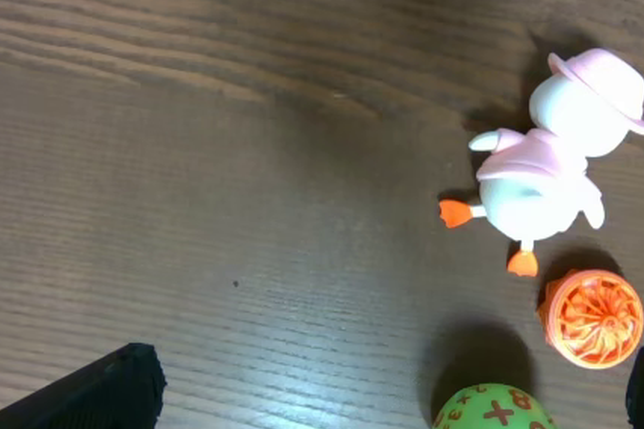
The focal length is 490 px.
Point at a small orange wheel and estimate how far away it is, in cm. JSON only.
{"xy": [588, 311], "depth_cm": 25.7}
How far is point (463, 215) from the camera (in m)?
0.27
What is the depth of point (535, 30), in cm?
29.0
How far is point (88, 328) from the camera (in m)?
0.27
